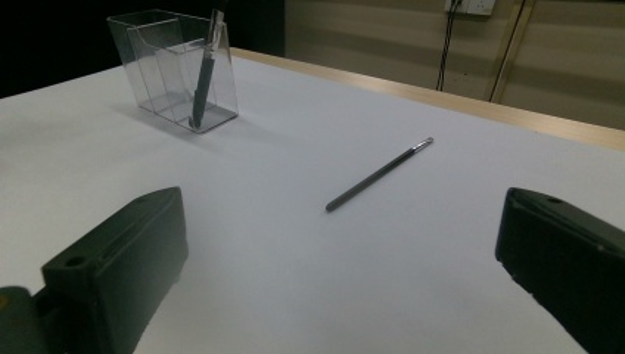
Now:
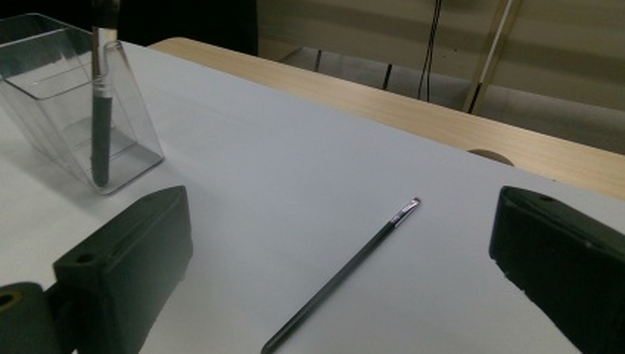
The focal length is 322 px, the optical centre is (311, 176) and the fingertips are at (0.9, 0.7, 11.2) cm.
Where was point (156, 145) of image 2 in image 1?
[234, 105]
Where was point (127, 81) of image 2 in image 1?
[225, 51]
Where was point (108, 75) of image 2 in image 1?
[216, 44]
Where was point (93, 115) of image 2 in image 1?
[202, 71]
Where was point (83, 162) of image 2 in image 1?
[180, 114]
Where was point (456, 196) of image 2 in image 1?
[467, 140]
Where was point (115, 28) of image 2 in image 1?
[224, 13]
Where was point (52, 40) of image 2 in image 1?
[169, 28]
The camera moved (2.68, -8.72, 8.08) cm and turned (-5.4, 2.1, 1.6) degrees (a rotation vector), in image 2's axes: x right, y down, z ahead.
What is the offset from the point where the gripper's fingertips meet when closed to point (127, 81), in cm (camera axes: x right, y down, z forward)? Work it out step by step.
Same point in image 1: (225, 51)
Lens distortion: small
Without the rotation = (225, 51) rotated by (5.4, -2.1, -1.6) degrees = (204, 16)
Parallax in x = 204 - 127 = 77 px
Pixels from centre = 204 - 311 = -107 px
Depth = (focal length · move right - pixels from centre · move ahead) / parallax = (322 · 2.68 - (-107) · 8.08) / 77 = (862.96 - (-864.56)) / 77 = 1727.52 / 77 = 22.4 cm
Right of the camera ≈ -12.9 cm
Down from the camera ≈ -6.7 cm
Offset = (right, down, depth) - fingertips = (-12.9, -6.7, 22.4) - (0.9, 0.7, 11.2) = (-13.8, -7.4, 11.2) cm
Between the fingers? no
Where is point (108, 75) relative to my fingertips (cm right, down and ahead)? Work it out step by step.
Same point in image 1: (216, 44)
Lens distortion: small
Without the rotation = (216, 44) rotated by (5.4, -2.1, -1.6) degrees = (194, 8)
Parallax in x = 194 - 108 = 86 px
Pixels from centre = 194 - 311 = -117 px
Depth = (focal length · move right - pixels from centre · move ahead) / parallax = (322 · 2.68 - (-117) · 8.08) / 86 = (862.96 - (-945.36)) / 86 = 1808.32 / 86 = 21.0 cm
Right of the camera ≈ -13.4 cm
Down from the camera ≈ -6.6 cm
Offset = (right, down, depth) - fingertips = (-13.4, -6.6, 21.0) - (0.9, 0.7, 11.2) = (-14.3, -7.3, 9.8) cm
Between the fingers? no
